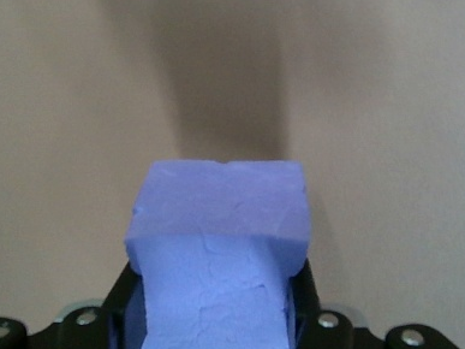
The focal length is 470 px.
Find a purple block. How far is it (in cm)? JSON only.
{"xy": [216, 241], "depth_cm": 13.6}
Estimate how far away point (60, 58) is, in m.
0.28
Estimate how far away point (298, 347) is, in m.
0.10
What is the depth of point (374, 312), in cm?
25.6
